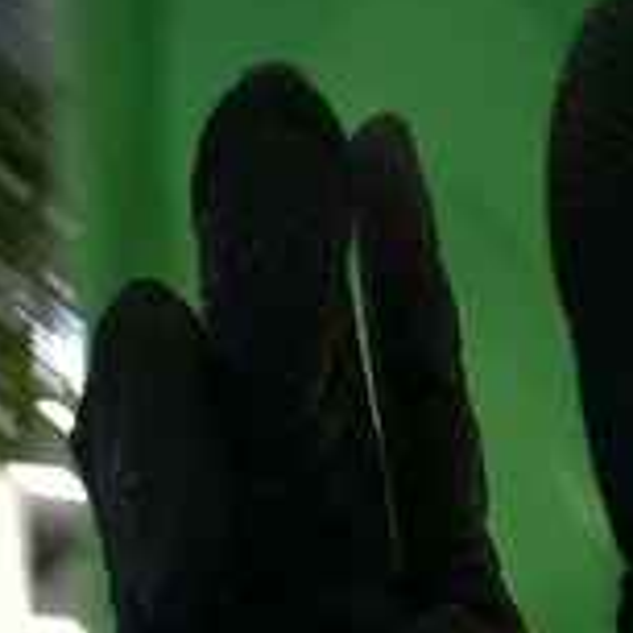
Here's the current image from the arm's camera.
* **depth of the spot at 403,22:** 117.2 centimeters.
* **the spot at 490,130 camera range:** 115.2 centimeters.
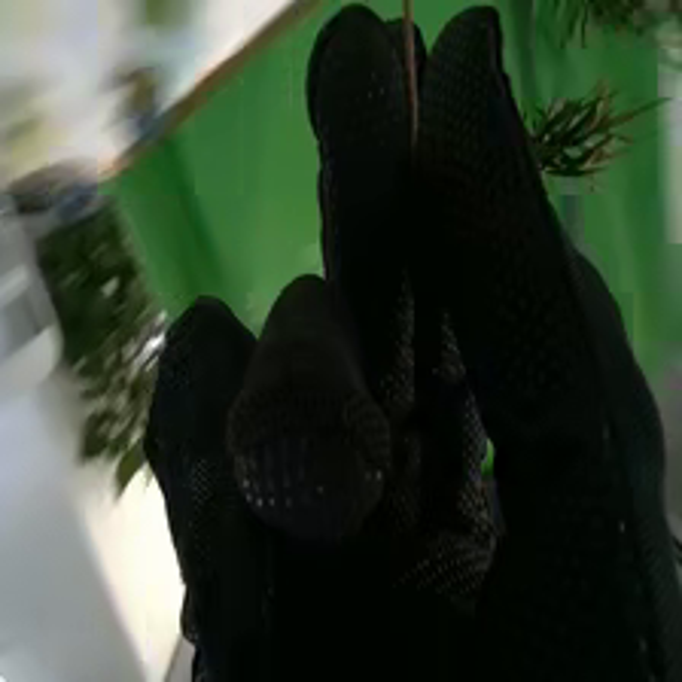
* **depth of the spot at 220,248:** 137.6 centimeters.
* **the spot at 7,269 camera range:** 202.5 centimeters.
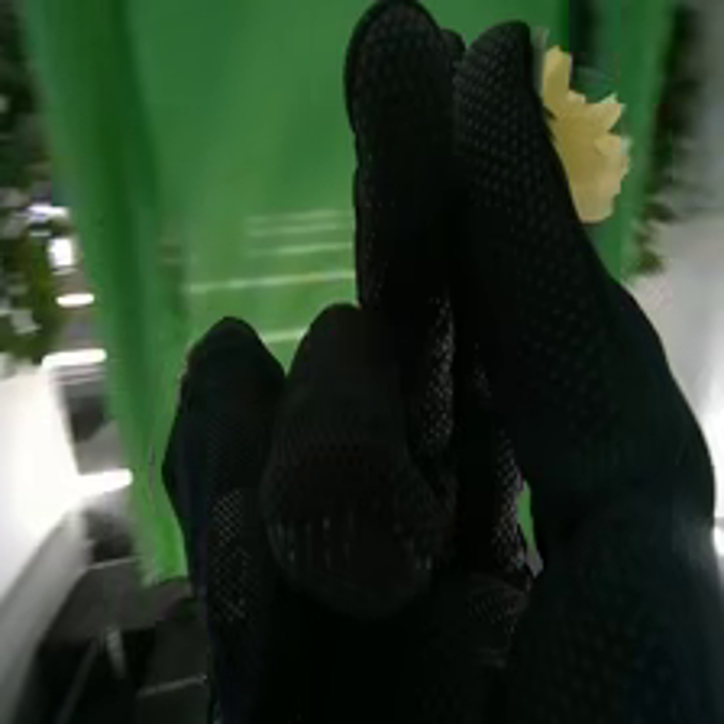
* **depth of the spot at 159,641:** 276.7 centimeters.
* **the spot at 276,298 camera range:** 127.1 centimeters.
